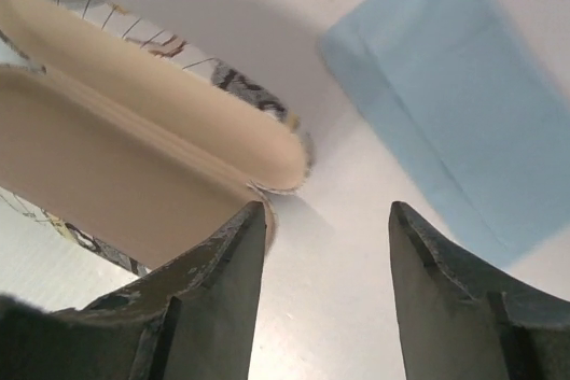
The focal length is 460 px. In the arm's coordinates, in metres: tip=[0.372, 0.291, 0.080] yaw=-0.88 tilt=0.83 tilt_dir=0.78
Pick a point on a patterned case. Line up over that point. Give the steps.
Patterned case: pixel (98, 146)
Going straight down, the gripper lands at: (342, 183)
Error right in the image ~ -0.109 m
Error up in the image ~ 0.017 m
Image right, in the arm's axes = (cos(yaw), sin(yaw)) = (cos(-0.88), sin(-0.88)) = (0.637, -0.771)
Image up, in the arm's axes = (-sin(yaw), cos(yaw)) = (0.771, 0.637)
Move = error right * image right + error up * image up = -0.109 * (0.637, -0.771) + 0.017 * (0.771, 0.637) = (-0.056, 0.095) m
New position = tip + move = (0.372, 0.291) + (-0.056, 0.095) = (0.316, 0.386) m
Distance to move = sqrt((-0.056)**2 + 0.095**2) = 0.110 m
Lined up to begin with (within 0.02 m)? 0.110 >= 0.02, so no
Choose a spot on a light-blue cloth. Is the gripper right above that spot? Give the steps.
Light-blue cloth: pixel (470, 99)
Going straight down, the gripper lands at: (342, 183)
Error right in the image ~ 0.060 m
Error up in the image ~ 0.039 m
Image right, in the arm's axes = (cos(yaw), sin(yaw)) = (cos(-0.88), sin(-0.88)) = (0.637, -0.771)
Image up, in the arm's axes = (-sin(yaw), cos(yaw)) = (0.771, 0.637)
Move = error right * image right + error up * image up = 0.060 * (0.637, -0.771) + 0.039 * (0.771, 0.637) = (0.068, -0.021) m
New position = tip + move = (0.372, 0.291) + (0.068, -0.021) = (0.440, 0.270) m
Distance to move = sqrt(0.068**2 + (-0.021)**2) = 0.071 m
Lined up (within 0.02 m)? 0.071 >= 0.02, so no
